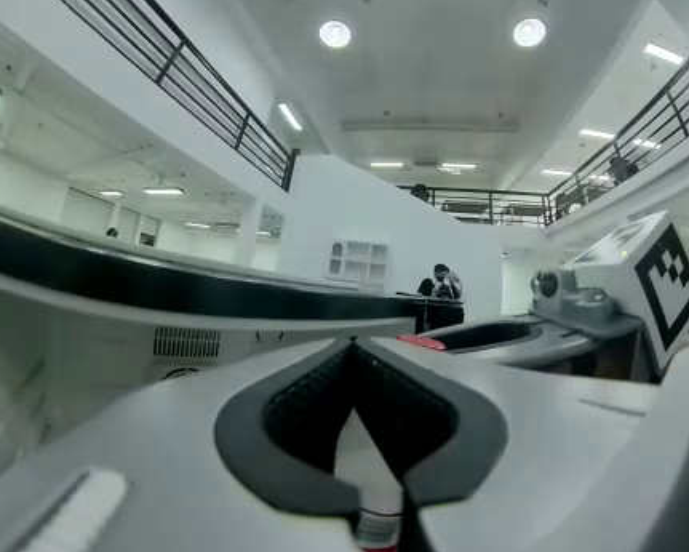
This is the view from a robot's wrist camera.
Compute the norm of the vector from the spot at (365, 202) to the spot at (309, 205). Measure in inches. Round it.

They're about 43 inches apart.

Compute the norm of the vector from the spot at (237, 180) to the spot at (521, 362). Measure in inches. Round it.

They're about 151 inches apart.

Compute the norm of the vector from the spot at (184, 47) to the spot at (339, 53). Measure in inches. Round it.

They're about 137 inches apart.

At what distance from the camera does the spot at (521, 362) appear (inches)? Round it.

That's 5 inches.

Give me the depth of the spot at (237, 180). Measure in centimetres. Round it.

It's roughly 323 centimetres from the lens.

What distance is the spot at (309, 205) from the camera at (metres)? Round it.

Around 4.43 metres.

